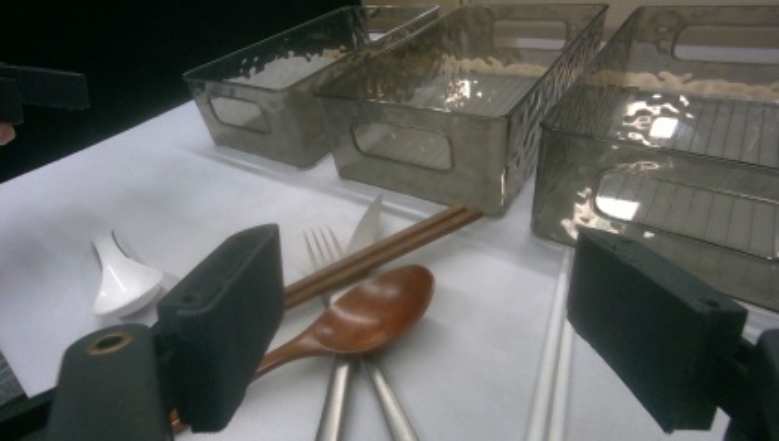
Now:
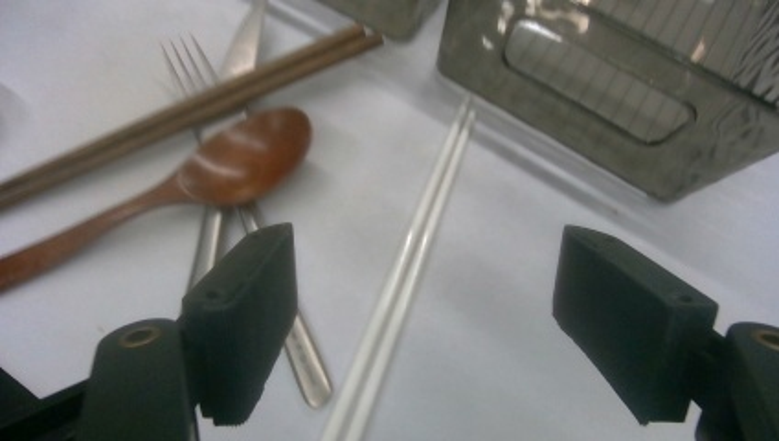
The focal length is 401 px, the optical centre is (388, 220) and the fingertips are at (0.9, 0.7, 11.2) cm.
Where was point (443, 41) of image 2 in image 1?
[535, 209]
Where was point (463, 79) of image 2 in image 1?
[560, 237]
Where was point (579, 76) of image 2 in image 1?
[676, 209]
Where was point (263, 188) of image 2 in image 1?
[393, 333]
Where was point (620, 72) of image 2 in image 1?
[717, 196]
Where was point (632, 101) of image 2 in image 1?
[741, 220]
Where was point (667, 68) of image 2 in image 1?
[765, 182]
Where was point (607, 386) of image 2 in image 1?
out of view
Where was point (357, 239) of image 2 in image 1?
[486, 389]
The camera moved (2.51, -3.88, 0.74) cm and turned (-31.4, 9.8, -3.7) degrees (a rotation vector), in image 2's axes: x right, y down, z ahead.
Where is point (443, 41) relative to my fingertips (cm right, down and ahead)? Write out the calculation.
Same point in image 1: (535, 209)
Lens distortion: small
Corrected for the turn = (535, 209) rotated by (31.4, -9.8, 3.7) degrees = (487, -23)
Disparity in y = -23 - 41 = -64 px
Pixels from centre = -23 - 220 = -243 px
Depth = (focal length * move down - pixels from centre * move ahead) / disparity = (401 * (-3.88) - (-243) * 0.74) / (-64) = (-1555.88 - (-179.82)) / (-64) = -1376.06 / (-64) = 21.5 cm
Right of the camera = (x - centre x) * depth / focal length = (443 - 388) * 21.5 / 401 = 2.9 cm
Down from the camera = (y - centre y) * depth / focal length = (41 - 220) * 21.5 / 401 = -9.6 cm
Offset = (right, down, depth) - fingertips = (2.9, -9.6, 21.5) - (0.9, 0.7, 11.2) = (2.0, -10.3, 10.3) cm
If I closed now, would that point be between the fingertips? no
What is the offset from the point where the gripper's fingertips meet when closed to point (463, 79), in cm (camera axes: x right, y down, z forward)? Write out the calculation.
Same point in image 1: (560, 237)
Lens distortion: small
Corrected for the turn = (560, 237) rotated by (31.4, -9.8, 3.7) degrees = (505, 15)
Disparity in y = 15 - 79 = -64 px
Pixels from centre = 15 - 220 = -205 px
Depth = (focal length * move down - pixels from centre * move ahead) / disparity = (401 * (-3.88) - (-205) * 0.74) / (-64) = (-1555.88 - (-151.7)) / (-64) = -1404.18 / (-64) = 21.9 cm
Right of the camera = (x - centre x) * depth / focal length = (463 - 388) * 21.9 / 401 = 4.1 cm
Down from the camera = (y - centre y) * depth / focal length = (79 - 220) * 21.9 / 401 = -7.7 cm
Offset = (right, down, depth) - fingertips = (4.1, -7.7, 21.9) - (0.9, 0.7, 11.2) = (3.2, -8.4, 10.7) cm
If I closed now, would that point be between the fingertips? no
